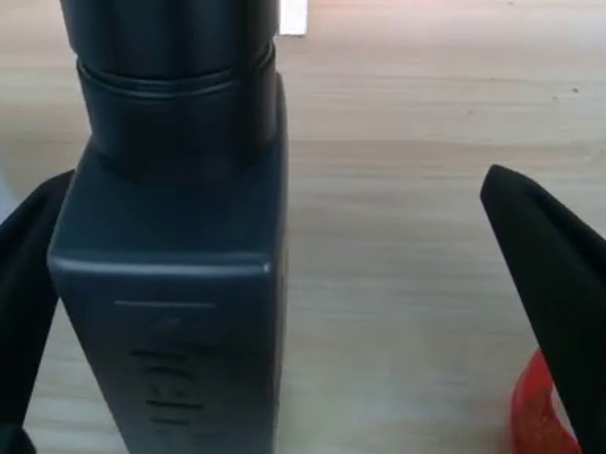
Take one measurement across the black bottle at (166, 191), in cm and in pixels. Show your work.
Actual span ≈ 3.2 cm
Opposite edges: (69, 192), (284, 191)
Span in the image = √((284 − 69)² + (192 − 191)²) = 215 px
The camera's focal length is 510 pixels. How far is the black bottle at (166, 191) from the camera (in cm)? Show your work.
Distance = focal length × actual span / span in the image = 510 × 3.2 / 215 = 7.6 cm
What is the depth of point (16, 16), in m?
0.371
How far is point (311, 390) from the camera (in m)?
0.159
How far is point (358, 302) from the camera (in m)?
0.181
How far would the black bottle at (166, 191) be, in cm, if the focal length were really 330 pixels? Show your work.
Distance = focal length × actual span / span in the image = 330 × 3.2 / 215 = 4.9 cm
